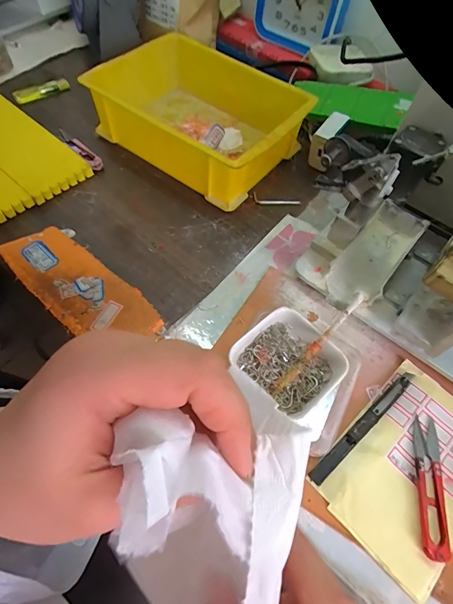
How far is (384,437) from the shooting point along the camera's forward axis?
0.298 meters

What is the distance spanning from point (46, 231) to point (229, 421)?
1.161ft

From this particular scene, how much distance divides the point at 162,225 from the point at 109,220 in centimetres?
6.3

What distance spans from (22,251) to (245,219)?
0.814 feet

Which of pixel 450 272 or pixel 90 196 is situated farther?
pixel 90 196

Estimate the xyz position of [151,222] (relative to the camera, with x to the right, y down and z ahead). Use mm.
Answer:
(-90, -95, 419)

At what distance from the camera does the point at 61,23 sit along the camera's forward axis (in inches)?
25.58

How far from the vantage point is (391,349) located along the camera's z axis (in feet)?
1.134

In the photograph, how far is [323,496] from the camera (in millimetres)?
276

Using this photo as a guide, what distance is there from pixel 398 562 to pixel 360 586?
3.3cm

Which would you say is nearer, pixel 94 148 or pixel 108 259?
pixel 108 259

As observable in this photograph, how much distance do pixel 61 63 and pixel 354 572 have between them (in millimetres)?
808

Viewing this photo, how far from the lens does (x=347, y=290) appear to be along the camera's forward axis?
35.3 cm

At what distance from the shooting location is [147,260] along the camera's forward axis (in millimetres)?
389

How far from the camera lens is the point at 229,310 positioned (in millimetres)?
361

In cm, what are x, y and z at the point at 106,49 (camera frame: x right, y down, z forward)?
(-19.3, -40.7, 56.6)

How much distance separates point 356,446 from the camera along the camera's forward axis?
11.58 inches

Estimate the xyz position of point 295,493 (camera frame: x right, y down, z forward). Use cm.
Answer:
(2.5, 6.8, 12.5)

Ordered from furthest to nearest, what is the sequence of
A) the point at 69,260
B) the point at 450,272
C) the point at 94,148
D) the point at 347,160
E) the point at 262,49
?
the point at 262,49 > the point at 94,148 > the point at 69,260 > the point at 347,160 > the point at 450,272

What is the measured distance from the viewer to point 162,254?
38.9 centimetres

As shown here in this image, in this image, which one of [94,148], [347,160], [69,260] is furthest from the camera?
[94,148]

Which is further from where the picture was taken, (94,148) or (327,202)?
(94,148)

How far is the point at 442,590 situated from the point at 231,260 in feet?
1.073
